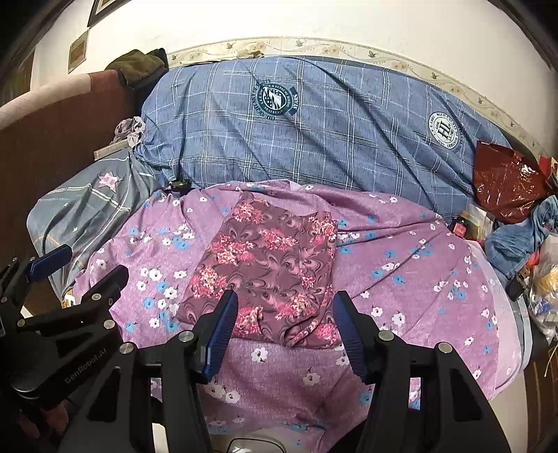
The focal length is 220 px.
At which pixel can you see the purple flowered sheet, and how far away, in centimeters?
(401, 265), 39.3 centimeters

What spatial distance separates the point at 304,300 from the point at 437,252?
383 millimetres

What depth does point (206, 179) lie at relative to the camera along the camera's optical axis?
648 mm

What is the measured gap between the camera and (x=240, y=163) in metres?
0.612

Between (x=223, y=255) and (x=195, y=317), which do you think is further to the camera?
(x=223, y=255)

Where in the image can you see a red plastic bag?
[506, 181]

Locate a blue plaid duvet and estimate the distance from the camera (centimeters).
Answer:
(314, 132), 55.3 centimeters

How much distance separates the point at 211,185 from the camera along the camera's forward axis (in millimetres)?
657

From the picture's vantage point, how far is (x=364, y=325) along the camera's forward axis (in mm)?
87

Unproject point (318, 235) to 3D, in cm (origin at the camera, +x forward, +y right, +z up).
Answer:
(39.5, 6.5, 0.6)

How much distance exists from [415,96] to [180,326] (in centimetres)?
85.8

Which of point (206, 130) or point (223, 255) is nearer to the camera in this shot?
point (223, 255)

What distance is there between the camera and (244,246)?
369 millimetres

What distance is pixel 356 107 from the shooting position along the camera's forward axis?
20.24 inches

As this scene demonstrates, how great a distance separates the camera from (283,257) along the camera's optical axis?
36.0 centimetres

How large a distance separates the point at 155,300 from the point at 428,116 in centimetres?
86.9

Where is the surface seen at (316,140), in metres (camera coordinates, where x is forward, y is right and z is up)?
(0.560, 0.094, 0.277)

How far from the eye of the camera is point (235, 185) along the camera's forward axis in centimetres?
59.5

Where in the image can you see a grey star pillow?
[87,209]

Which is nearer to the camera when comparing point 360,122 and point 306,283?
point 306,283

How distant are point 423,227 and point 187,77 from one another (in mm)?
916
